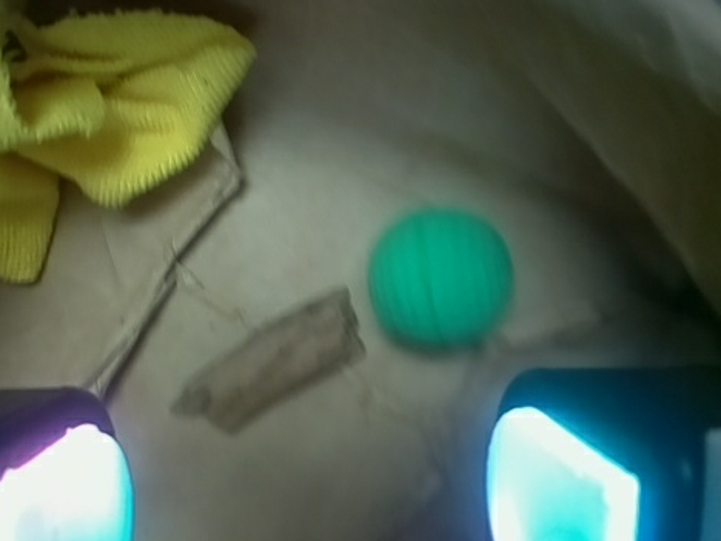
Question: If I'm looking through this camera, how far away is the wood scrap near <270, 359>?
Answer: About 6.4 inches

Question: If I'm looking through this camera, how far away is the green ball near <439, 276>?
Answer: About 6.3 inches

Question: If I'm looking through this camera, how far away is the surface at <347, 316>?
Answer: About 6.4 inches

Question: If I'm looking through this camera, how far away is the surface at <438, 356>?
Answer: About 6.5 inches

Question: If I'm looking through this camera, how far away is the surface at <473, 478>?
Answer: About 6.5 inches

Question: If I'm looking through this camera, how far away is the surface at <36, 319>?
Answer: About 6.4 inches

